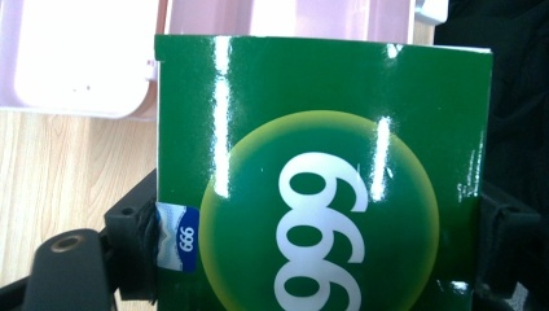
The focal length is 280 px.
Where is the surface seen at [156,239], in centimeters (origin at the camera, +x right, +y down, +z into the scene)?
(-3.1, 2.2, 7.3)

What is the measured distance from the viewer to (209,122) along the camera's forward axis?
69 mm

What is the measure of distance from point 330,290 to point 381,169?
0.033 meters

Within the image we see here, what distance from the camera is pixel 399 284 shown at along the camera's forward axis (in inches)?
2.75

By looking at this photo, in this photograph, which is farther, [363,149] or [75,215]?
[75,215]

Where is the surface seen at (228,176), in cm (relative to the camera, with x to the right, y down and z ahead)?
(-1.1, 0.5, 6.9)

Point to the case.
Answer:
(83,58)

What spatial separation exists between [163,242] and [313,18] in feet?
0.953

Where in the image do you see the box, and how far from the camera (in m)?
[324, 161], 0.068 m

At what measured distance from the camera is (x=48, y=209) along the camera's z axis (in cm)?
33.4

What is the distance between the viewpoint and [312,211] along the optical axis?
0.069m

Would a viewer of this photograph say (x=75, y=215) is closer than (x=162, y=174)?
No

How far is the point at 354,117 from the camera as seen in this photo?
6.6 centimetres

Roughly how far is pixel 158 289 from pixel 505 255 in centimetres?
8.6

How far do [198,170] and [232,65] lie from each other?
0.088 ft

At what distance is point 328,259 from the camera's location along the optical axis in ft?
0.229

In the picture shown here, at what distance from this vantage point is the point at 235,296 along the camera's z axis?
0.072 metres

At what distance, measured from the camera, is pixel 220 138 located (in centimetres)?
6.9
